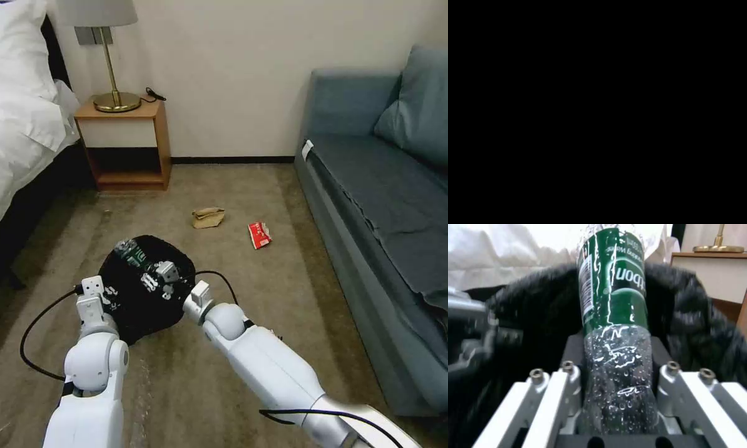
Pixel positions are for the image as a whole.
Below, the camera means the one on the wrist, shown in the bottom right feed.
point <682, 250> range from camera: 117.5 centimetres
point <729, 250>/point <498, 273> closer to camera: point <498, 273>
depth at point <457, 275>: 40.5 centimetres
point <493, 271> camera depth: 45.1 centimetres
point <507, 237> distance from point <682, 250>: 122.4 centimetres
